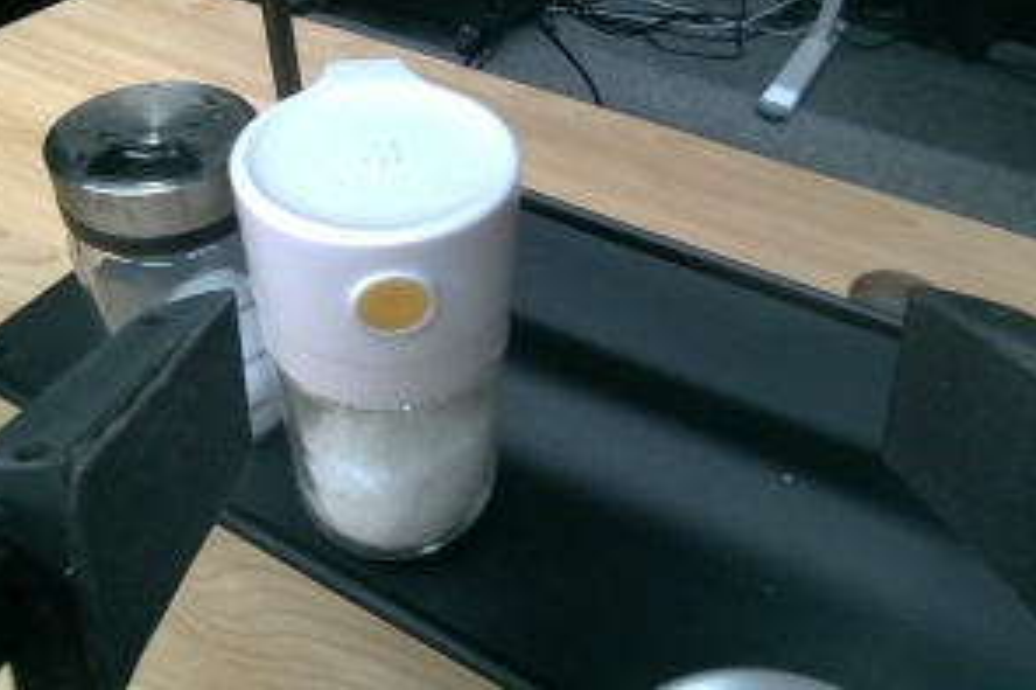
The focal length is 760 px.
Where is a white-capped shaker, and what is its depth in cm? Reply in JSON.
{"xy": [376, 309], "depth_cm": 14.7}
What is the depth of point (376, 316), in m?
0.148
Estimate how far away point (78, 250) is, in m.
0.199
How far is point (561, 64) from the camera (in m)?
1.823
